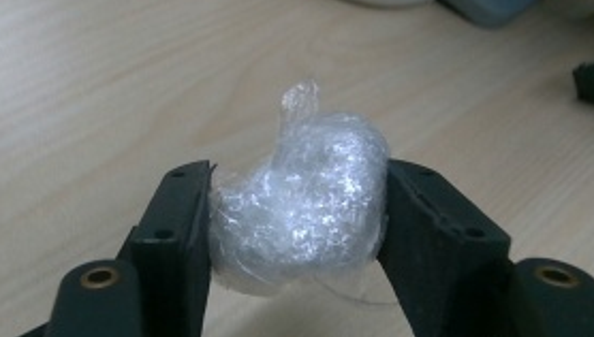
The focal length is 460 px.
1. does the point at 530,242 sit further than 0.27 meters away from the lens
no
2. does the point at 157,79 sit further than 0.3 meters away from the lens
no
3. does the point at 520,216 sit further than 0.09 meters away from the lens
yes
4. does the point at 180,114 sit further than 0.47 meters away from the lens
no
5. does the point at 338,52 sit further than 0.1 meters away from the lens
yes
